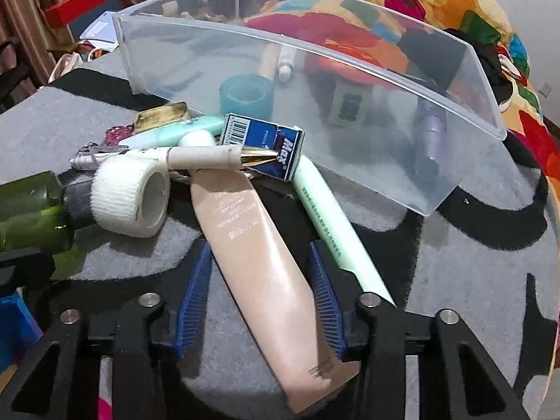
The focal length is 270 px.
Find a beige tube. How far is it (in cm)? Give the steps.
Position in the image: (262, 263)
Edges: (234, 300), (296, 263)
Size in pixels = sqrt((296 - 234)**2 + (300 - 263)**2) = 72 px
Actual size ~ 3.0 cm
Depth = focal length * actual size / size in pixels = 270 * 3.0 / 72 = 11.2 cm
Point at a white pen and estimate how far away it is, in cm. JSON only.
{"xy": [209, 157], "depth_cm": 12.3}
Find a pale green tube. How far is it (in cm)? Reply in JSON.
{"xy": [333, 228], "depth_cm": 11.9}
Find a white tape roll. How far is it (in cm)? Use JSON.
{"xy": [129, 197], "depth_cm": 10.1}
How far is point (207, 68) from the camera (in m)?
0.16
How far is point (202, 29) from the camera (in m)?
0.14
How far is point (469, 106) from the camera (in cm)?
13.3
